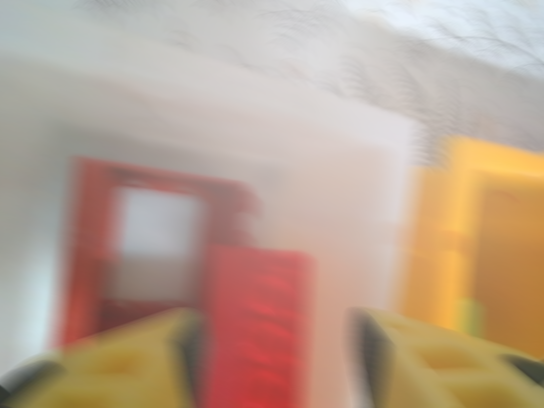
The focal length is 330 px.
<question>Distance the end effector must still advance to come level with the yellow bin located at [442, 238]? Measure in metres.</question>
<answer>0.022 m</answer>
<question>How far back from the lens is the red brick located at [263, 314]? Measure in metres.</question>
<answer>0.108 m</answer>
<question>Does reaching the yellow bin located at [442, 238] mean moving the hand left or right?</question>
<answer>right</answer>
